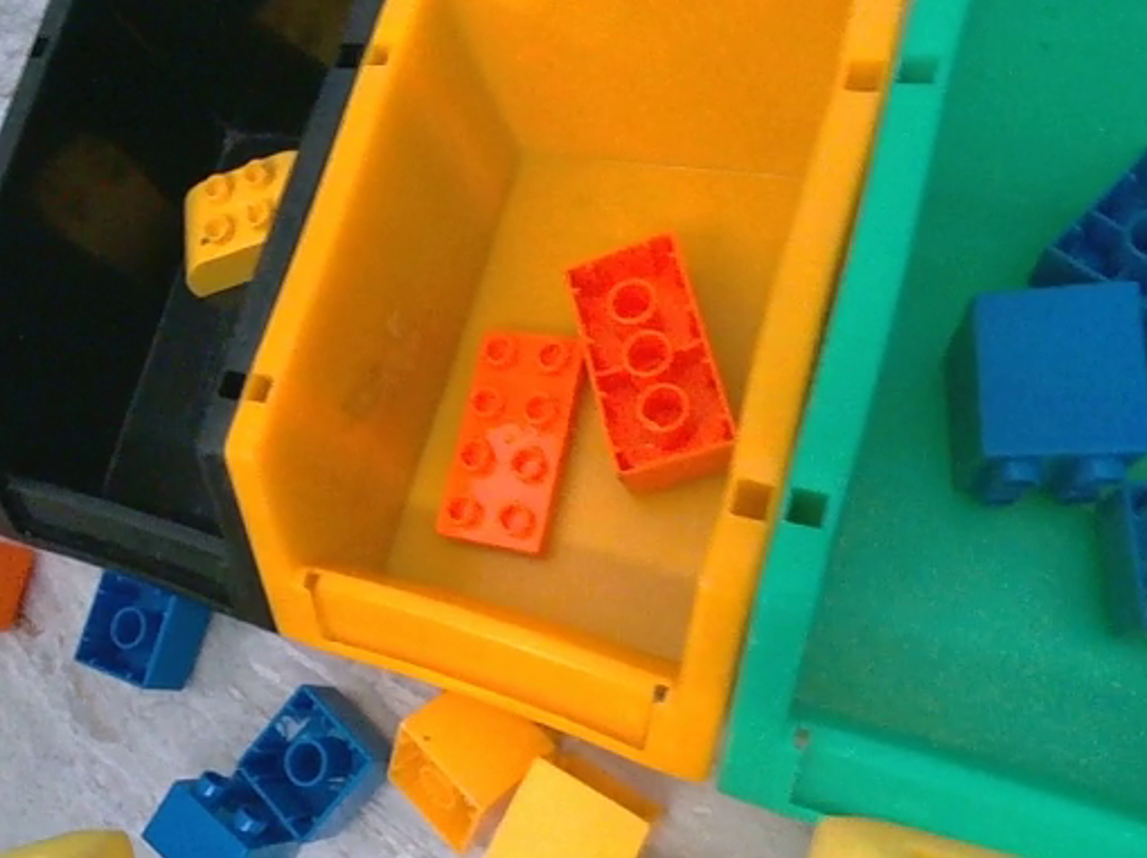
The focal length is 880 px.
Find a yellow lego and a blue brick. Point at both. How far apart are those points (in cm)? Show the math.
Yellow lego: at (230, 206), depth ~ 29.8 cm
Blue brick: at (1048, 381), depth ~ 18.8 cm
Gap across the image ~ 22.0 cm
Depth gap = 29.8 - 18.8 = 11.0 cm
Straight-line distance = sqrt(gap across the image**2 + depth gap**2) = sqrt(22.0**2 + 11.0**2) = 24.6 cm
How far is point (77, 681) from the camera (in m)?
0.31
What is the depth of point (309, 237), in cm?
21.0
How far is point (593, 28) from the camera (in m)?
0.22
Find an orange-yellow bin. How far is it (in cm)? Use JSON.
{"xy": [528, 133], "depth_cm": 27.0}
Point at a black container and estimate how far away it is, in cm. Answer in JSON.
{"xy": [70, 365], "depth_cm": 29.5}
